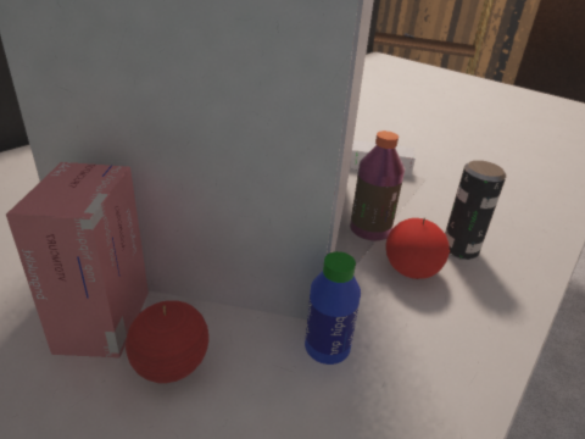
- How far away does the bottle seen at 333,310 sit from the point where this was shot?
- Around 41.8 cm
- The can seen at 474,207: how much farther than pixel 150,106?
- Around 16.5 cm
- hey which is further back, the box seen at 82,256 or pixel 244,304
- Pixel 244,304
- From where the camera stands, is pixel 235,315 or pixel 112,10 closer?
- Pixel 112,10
